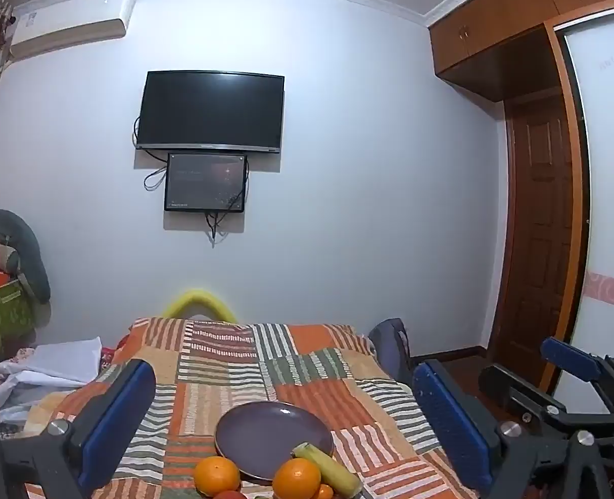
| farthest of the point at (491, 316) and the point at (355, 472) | the point at (491, 316) |
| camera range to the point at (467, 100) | 6.2 ft |
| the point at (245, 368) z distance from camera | 2.3 ft |
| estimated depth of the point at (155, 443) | 1.2 ft |
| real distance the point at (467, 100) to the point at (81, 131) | 8.3 ft |
